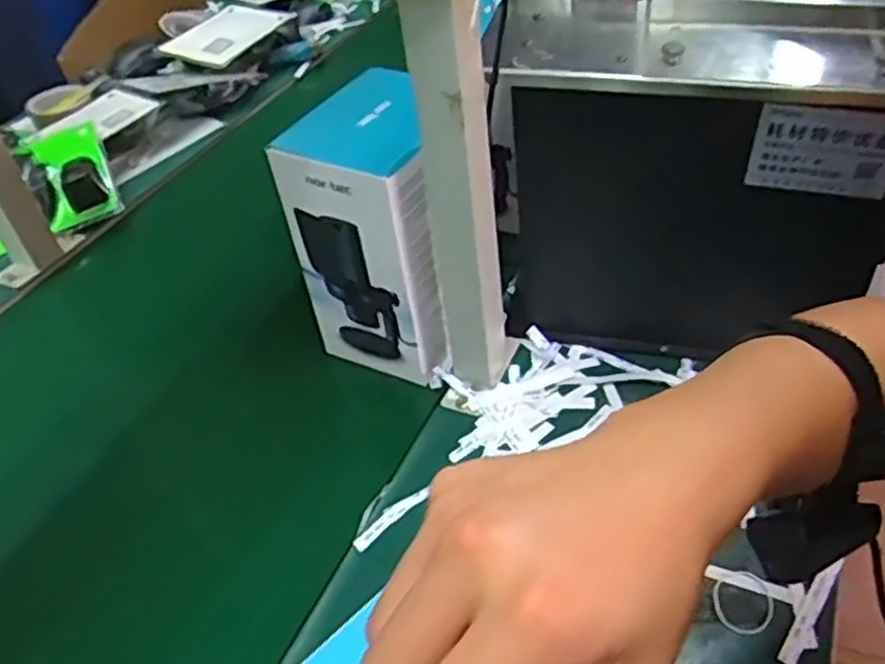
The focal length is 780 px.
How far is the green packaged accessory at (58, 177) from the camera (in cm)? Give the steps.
Opposite edges: (58, 131), (89, 225)
True span ≈ 12.2 cm
Span in pixels = √((89 − 58)² + (225 − 131)²) = 99 px
Depth = focal length × true span ÷ span in pixels = 780 × 12.2 ÷ 99 = 96.1 cm
